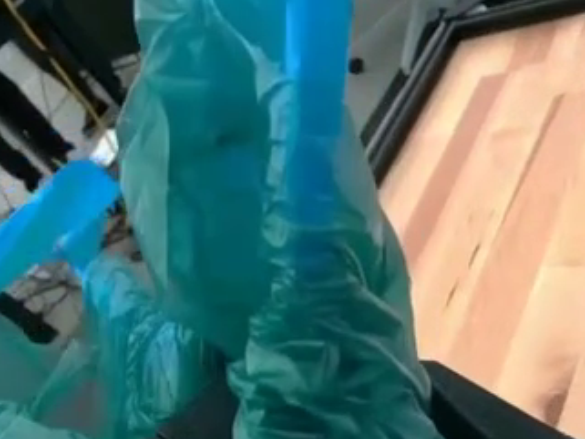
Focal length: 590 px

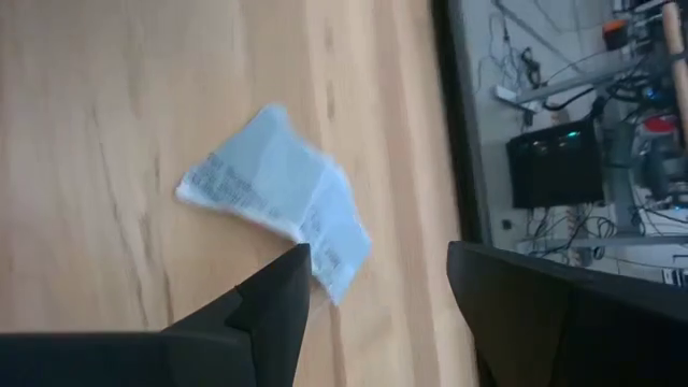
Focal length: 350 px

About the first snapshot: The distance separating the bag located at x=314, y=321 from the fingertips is 3 centimeters.
